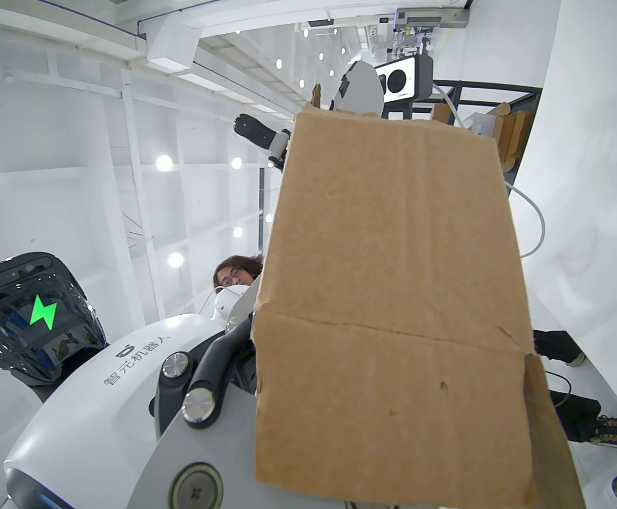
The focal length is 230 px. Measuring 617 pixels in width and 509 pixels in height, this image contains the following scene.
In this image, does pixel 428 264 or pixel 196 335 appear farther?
pixel 196 335

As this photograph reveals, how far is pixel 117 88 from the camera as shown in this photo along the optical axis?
2220mm

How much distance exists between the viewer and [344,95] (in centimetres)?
12.1

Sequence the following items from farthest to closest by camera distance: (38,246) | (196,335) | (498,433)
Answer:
(38,246) → (196,335) → (498,433)

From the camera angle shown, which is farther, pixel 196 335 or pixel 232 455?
pixel 196 335

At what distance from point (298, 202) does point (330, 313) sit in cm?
3.2

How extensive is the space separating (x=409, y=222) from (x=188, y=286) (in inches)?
142.99

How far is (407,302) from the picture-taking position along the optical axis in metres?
0.057

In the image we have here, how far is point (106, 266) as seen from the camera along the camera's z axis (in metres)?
2.302

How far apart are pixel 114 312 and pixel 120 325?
0.569ft

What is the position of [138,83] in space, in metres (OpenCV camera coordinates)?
(-1.643, -1.695, 2.389)

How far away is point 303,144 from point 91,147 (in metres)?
2.831

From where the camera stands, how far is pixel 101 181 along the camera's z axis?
2.104m

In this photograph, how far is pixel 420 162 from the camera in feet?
0.227

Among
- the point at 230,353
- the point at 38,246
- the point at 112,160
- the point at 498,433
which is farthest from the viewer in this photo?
the point at 112,160

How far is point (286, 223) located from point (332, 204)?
1.5 cm

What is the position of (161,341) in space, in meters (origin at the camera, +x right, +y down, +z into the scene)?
(-0.158, 0.117, 0.275)

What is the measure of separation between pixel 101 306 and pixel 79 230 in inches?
30.13

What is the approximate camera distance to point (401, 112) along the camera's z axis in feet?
0.701

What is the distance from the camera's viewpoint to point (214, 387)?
63mm

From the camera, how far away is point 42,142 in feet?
5.875

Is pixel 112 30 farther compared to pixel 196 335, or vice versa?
pixel 112 30

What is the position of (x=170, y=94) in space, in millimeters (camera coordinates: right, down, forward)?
(-1465, -1771, 2719)
